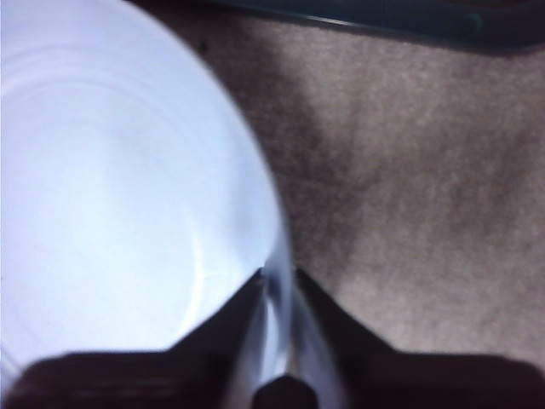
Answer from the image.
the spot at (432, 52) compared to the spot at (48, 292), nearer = the spot at (432, 52)
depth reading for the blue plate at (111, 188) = 153 millimeters
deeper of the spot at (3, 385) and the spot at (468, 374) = the spot at (3, 385)
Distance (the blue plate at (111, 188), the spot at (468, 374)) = 139 millimeters
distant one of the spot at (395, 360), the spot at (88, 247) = the spot at (88, 247)
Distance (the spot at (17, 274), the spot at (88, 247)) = 42 millimeters
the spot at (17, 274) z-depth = 173 millimeters
